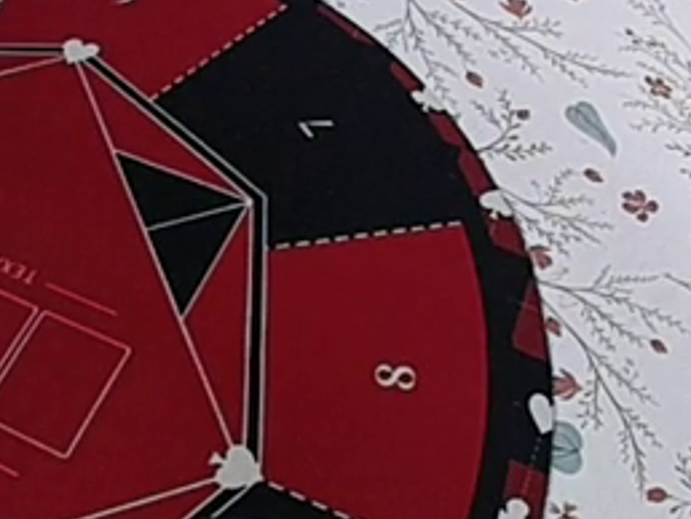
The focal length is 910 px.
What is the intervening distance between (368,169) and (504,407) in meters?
0.111

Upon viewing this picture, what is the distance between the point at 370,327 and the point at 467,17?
18.7cm

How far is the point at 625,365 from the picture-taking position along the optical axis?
1.098 feet

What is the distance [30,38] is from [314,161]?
0.142 metres

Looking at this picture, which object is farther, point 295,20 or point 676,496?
point 295,20

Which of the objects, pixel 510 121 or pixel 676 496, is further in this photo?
pixel 510 121

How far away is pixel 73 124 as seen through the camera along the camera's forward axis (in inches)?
14.08

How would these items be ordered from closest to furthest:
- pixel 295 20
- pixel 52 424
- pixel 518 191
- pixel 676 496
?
pixel 52 424 → pixel 676 496 → pixel 518 191 → pixel 295 20

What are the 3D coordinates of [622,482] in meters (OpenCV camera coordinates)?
(0.099, 0.076, 0.307)

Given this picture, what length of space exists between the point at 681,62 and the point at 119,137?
0.283 meters

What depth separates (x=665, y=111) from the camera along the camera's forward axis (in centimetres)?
41.9

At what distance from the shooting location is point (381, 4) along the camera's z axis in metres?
0.431

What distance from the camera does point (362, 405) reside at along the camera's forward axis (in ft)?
1.004

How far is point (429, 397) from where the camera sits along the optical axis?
311 millimetres

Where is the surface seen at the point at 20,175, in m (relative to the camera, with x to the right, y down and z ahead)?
(-0.126, -0.034, 0.339)

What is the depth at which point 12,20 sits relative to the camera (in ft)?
1.276

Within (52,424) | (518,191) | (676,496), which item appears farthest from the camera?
(518,191)

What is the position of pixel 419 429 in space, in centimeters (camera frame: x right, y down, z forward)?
(2.5, 5.7, 30.4)

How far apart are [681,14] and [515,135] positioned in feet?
0.511

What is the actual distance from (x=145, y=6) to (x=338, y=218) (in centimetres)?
14.5

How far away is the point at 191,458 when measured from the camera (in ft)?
0.937

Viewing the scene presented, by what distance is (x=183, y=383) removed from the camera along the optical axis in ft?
0.984

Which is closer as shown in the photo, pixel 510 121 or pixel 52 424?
pixel 52 424
